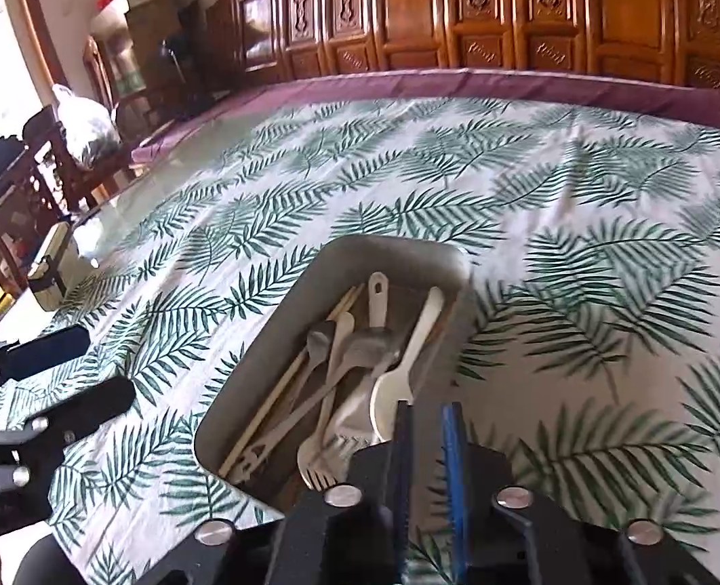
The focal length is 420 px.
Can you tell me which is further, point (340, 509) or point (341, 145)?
point (341, 145)

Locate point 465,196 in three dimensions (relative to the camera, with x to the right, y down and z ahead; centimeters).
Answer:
(11.0, -10.3, 42.7)

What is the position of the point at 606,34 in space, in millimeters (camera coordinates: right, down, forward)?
(662, -762, 873)

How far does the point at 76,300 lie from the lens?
520 millimetres

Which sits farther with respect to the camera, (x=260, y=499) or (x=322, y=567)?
(x=260, y=499)

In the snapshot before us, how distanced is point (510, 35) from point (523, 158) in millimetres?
881

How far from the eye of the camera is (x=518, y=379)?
26.1 centimetres

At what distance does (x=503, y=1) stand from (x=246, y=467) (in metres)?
1.333

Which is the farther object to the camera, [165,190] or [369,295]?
[165,190]

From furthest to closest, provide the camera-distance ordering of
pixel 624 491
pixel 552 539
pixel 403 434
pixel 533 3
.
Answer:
1. pixel 533 3
2. pixel 624 491
3. pixel 403 434
4. pixel 552 539

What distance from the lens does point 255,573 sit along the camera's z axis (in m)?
0.069

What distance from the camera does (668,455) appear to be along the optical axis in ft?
0.616

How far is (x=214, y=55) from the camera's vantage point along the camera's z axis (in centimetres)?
169.0

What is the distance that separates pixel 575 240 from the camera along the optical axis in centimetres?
33.9

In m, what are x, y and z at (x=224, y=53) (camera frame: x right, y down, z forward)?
(-0.676, -1.106, 1.659)

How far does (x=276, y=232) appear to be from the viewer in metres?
0.472

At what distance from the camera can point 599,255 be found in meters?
0.316

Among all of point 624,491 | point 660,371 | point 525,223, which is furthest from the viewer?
point 525,223

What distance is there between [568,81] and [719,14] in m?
0.546

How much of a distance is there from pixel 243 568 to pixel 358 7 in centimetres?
158.6

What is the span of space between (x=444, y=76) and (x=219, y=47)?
119.0 centimetres

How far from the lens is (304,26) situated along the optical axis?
1.390 meters

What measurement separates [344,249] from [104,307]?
14.29 inches
